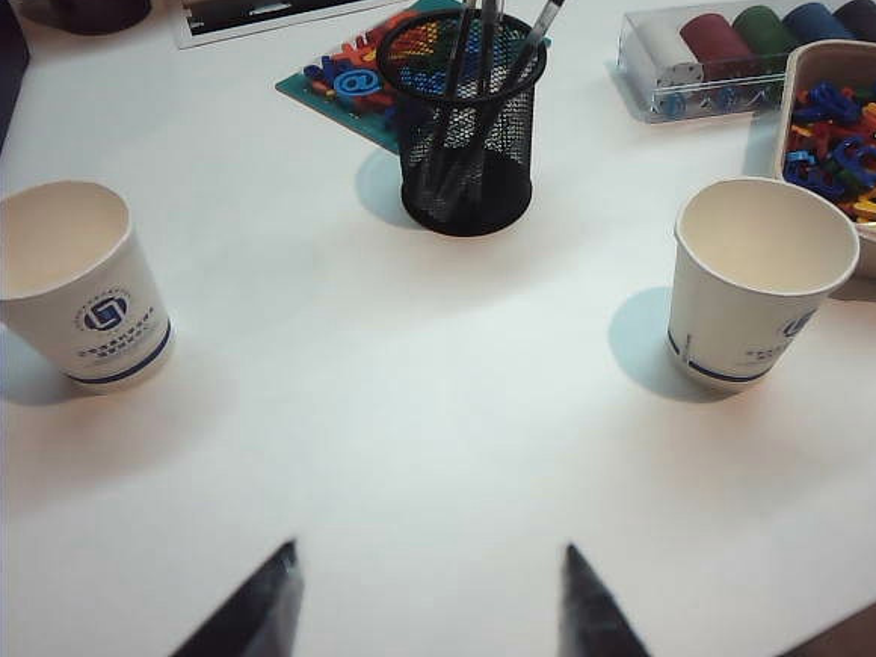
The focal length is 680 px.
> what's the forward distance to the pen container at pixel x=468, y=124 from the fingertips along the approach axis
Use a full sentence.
Counting only the direction the gripper points, the pen container at pixel x=468, y=124 is ahead of the jaw tips by 11.2 in.
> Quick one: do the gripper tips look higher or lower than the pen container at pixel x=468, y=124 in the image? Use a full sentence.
In the image, the gripper tips appear lower than the pen container at pixel x=468, y=124.
